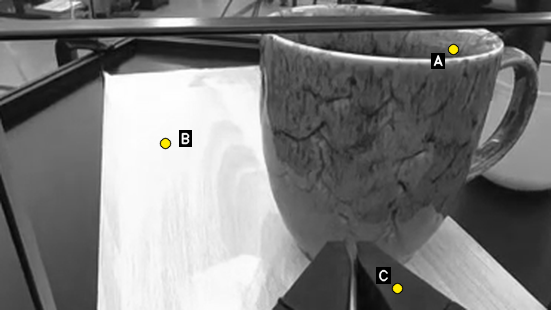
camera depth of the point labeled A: 23 centimetres.
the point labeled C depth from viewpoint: 8 centimetres.
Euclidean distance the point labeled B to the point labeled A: 23 centimetres.
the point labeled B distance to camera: 37 centimetres.
